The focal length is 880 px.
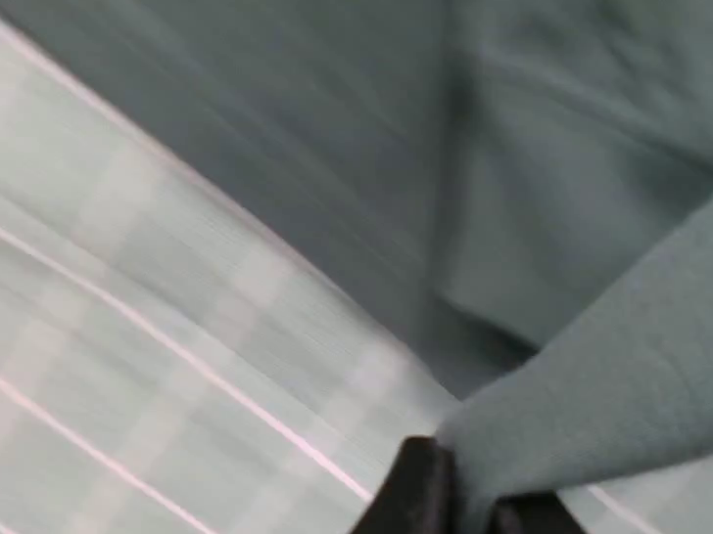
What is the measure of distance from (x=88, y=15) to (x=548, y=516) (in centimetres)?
18.5

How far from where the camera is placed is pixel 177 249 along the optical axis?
0.25 m

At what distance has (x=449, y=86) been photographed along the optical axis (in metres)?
0.22

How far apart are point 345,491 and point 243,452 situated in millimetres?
33

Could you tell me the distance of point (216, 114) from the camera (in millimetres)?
231

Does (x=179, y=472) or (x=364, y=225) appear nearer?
(x=364, y=225)

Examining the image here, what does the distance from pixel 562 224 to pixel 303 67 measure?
0.08 metres

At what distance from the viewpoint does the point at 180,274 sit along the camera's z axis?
25.1 cm

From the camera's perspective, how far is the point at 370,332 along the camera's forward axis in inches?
9.66

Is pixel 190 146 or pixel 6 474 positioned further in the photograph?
pixel 6 474

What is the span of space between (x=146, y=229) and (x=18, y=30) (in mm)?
58

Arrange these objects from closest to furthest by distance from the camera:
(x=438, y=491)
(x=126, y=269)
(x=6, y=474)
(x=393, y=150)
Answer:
(x=438, y=491)
(x=393, y=150)
(x=126, y=269)
(x=6, y=474)

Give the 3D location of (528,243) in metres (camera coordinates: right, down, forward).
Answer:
(0.044, -0.006, 0.226)

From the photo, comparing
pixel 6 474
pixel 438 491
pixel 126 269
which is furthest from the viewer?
pixel 6 474

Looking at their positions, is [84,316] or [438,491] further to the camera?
[84,316]

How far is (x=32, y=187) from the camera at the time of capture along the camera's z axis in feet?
0.82

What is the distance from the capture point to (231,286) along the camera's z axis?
0.25 metres

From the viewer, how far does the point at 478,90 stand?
0.22 metres

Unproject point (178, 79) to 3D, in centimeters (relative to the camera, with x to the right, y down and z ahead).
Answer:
(-4.4, -4.7, 23.0)

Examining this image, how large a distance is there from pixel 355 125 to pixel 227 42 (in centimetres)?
3.7

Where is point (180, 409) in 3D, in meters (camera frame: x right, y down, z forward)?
(-0.052, 0.042, 0.269)

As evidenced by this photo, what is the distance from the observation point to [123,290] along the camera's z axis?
25.7cm

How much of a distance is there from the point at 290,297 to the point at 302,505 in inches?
2.68
